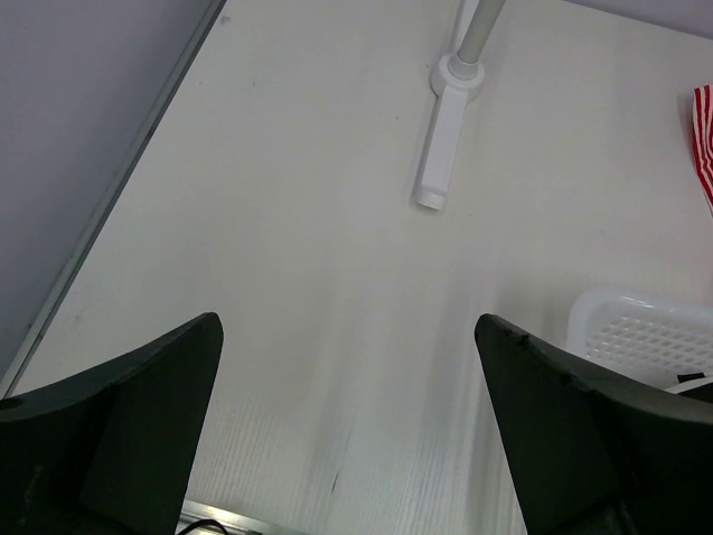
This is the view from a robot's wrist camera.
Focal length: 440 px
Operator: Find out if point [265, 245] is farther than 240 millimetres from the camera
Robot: yes
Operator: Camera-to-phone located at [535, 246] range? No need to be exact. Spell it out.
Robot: not in the image
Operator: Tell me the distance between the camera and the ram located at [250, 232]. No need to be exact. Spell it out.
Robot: not in view
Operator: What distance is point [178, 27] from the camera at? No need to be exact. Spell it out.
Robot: five hundred twenty-seven millimetres
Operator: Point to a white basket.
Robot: [637, 335]
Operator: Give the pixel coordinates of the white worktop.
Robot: [290, 223]
